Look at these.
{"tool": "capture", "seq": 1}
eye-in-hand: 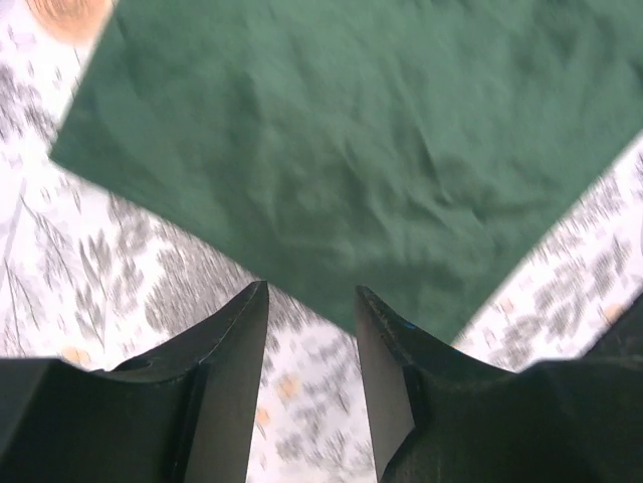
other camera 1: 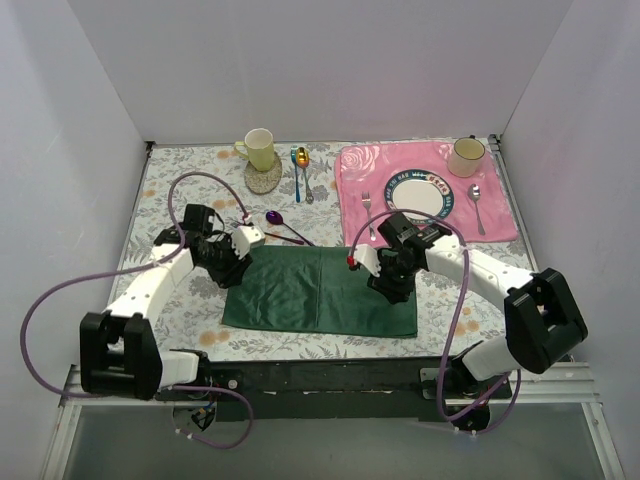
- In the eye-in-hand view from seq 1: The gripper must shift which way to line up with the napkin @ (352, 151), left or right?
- right
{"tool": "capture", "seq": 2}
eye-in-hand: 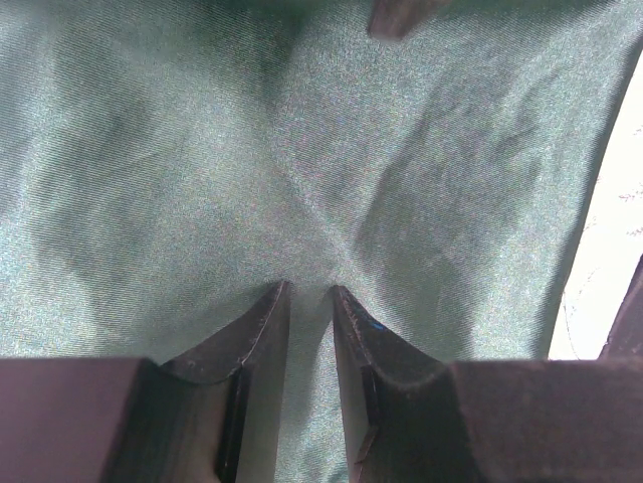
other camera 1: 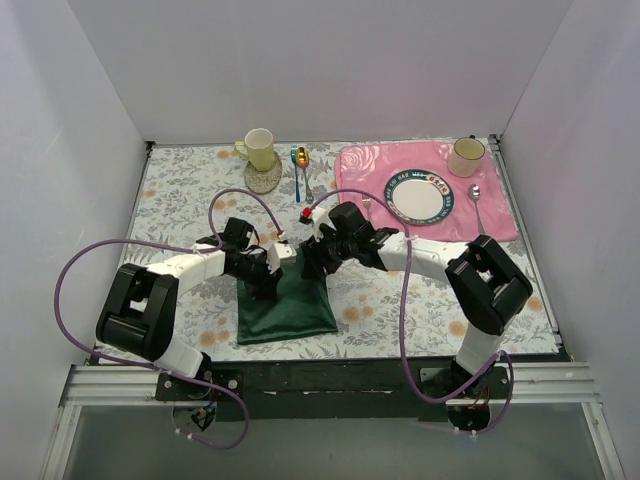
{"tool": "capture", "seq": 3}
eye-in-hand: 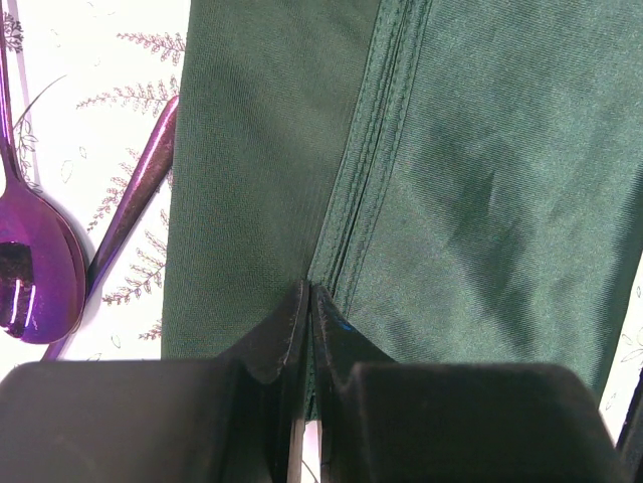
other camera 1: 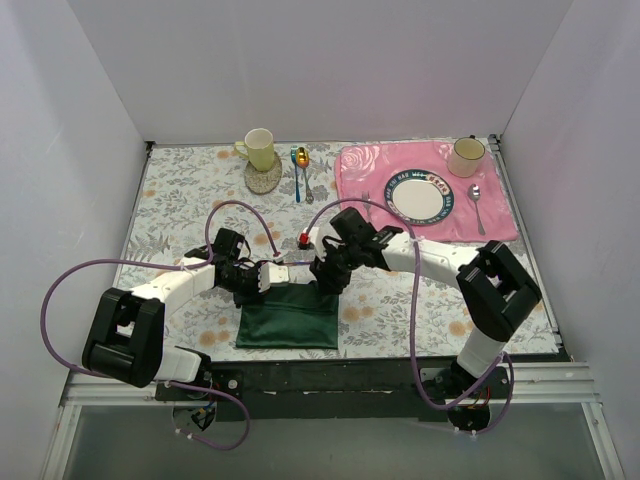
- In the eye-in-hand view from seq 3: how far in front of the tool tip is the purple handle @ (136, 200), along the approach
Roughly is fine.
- roughly 2 cm
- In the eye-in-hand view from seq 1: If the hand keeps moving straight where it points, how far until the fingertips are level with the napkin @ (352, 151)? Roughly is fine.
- roughly 8 cm
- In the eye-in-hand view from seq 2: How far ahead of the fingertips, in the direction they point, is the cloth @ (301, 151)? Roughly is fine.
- roughly 3 cm
